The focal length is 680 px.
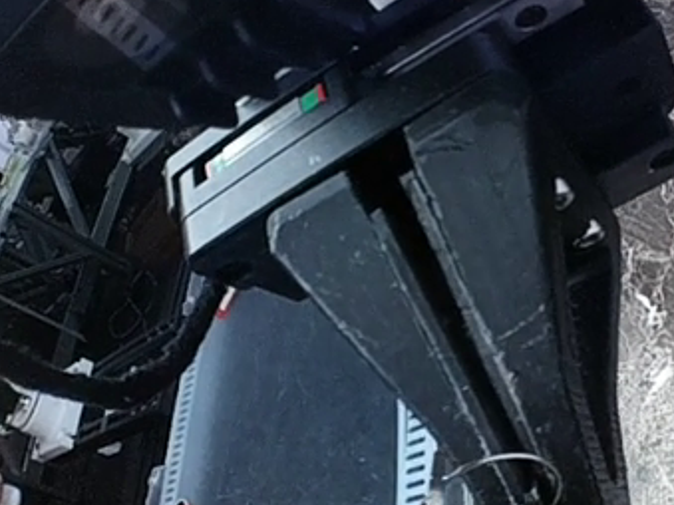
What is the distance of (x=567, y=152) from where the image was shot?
0.393 ft

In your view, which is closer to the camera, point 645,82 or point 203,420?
point 645,82

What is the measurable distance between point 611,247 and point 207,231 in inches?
3.16

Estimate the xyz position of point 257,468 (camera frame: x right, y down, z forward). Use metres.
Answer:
(-0.078, 0.202, 0.620)

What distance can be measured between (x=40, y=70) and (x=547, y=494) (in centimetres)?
9.1

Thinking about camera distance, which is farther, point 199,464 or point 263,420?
point 199,464

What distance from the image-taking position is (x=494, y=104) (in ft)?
0.326

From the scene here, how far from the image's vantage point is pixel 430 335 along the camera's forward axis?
104 mm

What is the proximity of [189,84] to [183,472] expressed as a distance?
711 mm

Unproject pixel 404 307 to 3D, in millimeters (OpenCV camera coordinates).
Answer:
(10, 9, 106)

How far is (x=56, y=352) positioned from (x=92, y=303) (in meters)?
0.369

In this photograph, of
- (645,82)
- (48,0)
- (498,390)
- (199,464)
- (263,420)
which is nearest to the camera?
(48,0)

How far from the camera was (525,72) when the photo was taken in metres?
0.117

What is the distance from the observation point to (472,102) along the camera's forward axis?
10.1 cm

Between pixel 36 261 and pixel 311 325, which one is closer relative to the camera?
pixel 311 325

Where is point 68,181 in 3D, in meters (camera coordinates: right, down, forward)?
(-1.524, -0.383, 3.653)

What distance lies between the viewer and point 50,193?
364.1cm

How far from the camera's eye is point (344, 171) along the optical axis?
0.112m

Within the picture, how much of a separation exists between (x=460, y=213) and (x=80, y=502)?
41.67 inches

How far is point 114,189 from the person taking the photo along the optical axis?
3863mm

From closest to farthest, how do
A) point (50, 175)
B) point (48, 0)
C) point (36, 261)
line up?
point (48, 0) < point (36, 261) < point (50, 175)

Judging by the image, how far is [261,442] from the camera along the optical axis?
633 millimetres
